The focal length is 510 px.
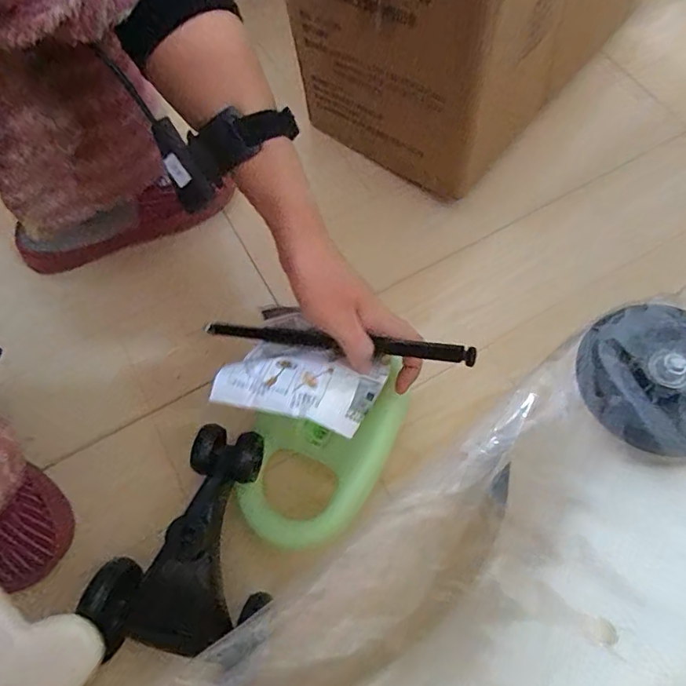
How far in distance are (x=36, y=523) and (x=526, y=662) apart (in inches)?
17.59

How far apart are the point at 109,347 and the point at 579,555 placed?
528 millimetres

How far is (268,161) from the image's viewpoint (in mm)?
374

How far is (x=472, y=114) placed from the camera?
1.701 feet

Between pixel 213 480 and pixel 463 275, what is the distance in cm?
35.8

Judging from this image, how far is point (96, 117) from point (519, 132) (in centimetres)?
44.0

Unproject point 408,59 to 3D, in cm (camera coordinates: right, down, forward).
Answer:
(6.5, -28.3, 51.0)

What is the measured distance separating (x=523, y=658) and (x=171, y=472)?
0.398 meters

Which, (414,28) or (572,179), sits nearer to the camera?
(414,28)

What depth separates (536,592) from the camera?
0.238 meters

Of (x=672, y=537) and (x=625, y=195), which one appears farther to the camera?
(x=625, y=195)

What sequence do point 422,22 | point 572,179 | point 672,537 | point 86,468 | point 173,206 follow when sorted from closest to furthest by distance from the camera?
point 672,537 < point 422,22 < point 86,468 < point 173,206 < point 572,179

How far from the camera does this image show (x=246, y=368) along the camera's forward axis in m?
0.416

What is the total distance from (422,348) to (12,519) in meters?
0.406

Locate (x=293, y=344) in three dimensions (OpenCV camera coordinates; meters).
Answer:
(-0.044, 0.002, 0.447)

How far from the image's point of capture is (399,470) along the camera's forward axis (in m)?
0.513

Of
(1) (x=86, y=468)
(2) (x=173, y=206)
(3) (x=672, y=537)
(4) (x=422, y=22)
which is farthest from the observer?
(2) (x=173, y=206)

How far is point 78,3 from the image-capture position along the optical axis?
0.991ft

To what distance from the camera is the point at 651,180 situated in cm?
65.9

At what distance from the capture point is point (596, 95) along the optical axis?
0.697 metres

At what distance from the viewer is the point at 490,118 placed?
56.7 centimetres

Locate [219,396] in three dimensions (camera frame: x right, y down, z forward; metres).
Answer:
(-0.099, 0.043, 0.407)

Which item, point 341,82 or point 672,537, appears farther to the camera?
point 341,82
